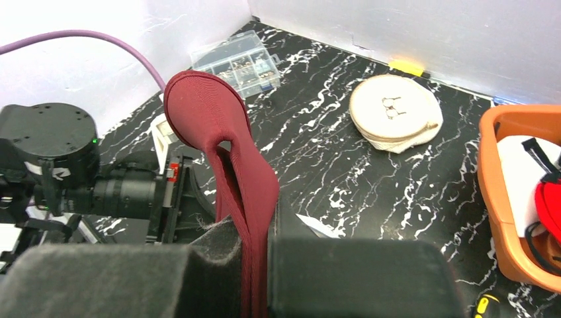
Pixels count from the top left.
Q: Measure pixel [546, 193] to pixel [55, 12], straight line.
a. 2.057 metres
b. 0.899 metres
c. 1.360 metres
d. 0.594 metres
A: b.
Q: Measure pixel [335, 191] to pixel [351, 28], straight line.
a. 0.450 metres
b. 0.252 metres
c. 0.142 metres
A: a.
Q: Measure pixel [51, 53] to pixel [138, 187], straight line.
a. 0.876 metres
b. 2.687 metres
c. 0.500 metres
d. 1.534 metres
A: c.
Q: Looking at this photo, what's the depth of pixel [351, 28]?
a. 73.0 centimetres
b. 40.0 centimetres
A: a.
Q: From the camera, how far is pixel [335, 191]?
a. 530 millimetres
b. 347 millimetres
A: a.
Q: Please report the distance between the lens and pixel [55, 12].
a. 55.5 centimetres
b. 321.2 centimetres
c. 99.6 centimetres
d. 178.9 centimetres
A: a.
